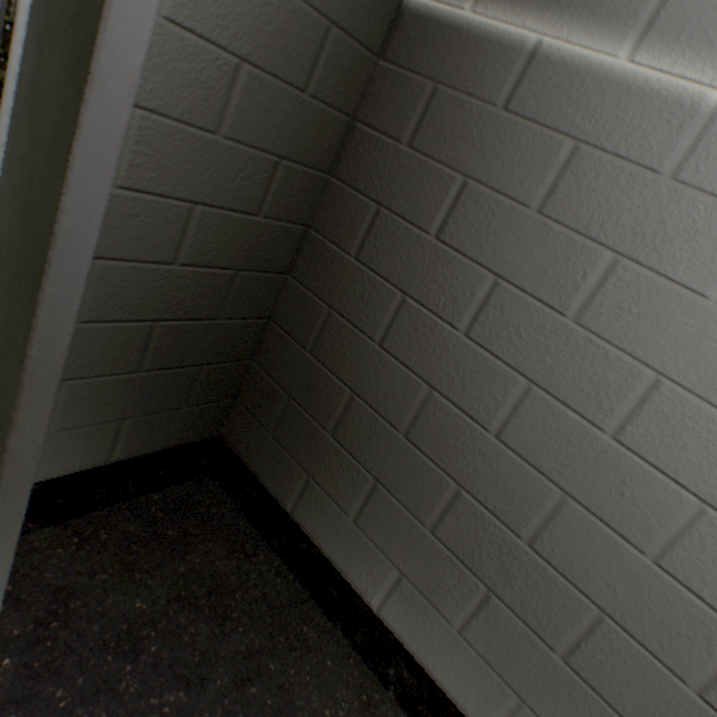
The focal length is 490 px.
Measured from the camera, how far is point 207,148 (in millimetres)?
1099

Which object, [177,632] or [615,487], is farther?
[177,632]

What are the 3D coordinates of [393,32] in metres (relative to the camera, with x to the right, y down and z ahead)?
(0.09, -0.87, 1.26)

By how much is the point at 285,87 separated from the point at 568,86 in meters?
0.65

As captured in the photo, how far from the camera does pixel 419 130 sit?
4.06ft

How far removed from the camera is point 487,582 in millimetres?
1238

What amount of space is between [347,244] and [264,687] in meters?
1.13

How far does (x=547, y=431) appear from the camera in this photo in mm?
1116

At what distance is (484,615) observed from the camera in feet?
4.11

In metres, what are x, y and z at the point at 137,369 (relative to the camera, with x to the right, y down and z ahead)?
(-0.60, 0.03, 1.35)

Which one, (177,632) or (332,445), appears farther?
(332,445)

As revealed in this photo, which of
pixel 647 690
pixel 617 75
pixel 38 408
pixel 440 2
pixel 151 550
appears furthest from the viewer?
pixel 151 550

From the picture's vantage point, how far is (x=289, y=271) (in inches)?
60.9

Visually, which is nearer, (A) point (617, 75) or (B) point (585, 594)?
(A) point (617, 75)

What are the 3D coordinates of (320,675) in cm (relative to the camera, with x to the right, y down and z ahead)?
(-9, 77, 124)

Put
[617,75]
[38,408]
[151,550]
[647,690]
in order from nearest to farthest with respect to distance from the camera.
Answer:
1. [38,408]
2. [617,75]
3. [647,690]
4. [151,550]

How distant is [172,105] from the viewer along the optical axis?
989mm

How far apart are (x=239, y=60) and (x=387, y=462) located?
106cm

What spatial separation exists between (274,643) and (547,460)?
0.81m

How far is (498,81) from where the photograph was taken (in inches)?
43.5

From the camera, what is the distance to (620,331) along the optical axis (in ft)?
3.30

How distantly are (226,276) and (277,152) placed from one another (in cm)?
37

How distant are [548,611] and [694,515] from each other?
40 cm
